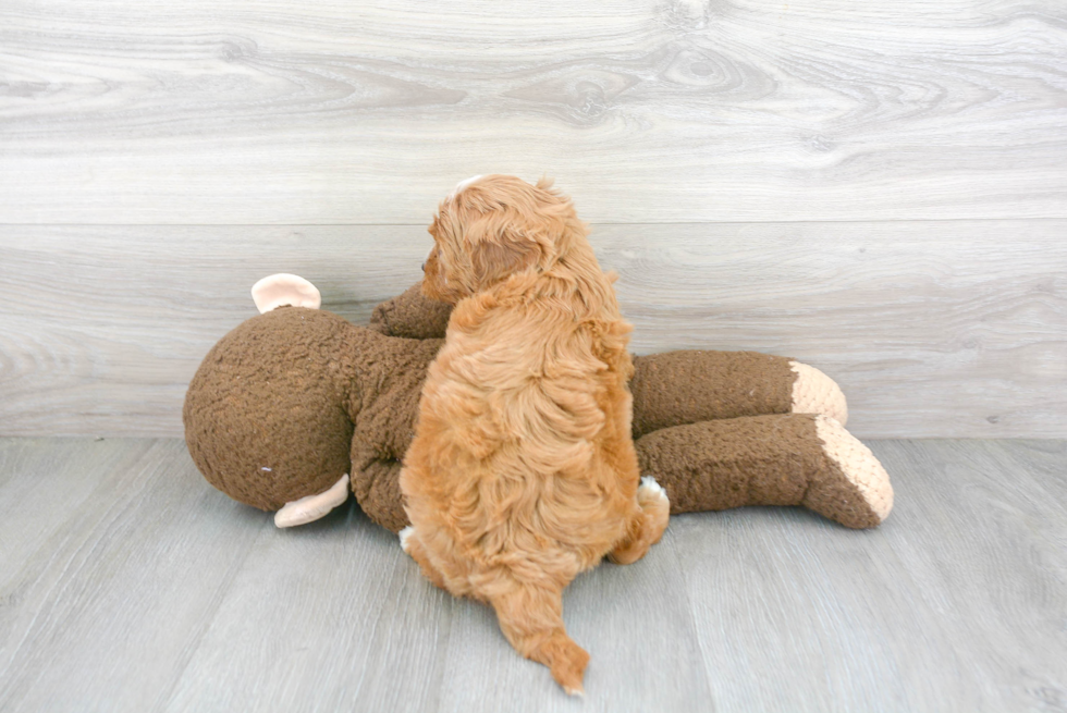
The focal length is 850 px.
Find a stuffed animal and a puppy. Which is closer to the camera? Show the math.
Stuffed animal: pixel (368, 389), depth ≈ 55.9 cm
Puppy: pixel (526, 419), depth ≈ 46.5 cm
Depths: 46.5 < 55.9
Closer to the camera: puppy
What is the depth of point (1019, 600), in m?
0.52
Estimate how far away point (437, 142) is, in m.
0.60
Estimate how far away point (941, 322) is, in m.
0.65
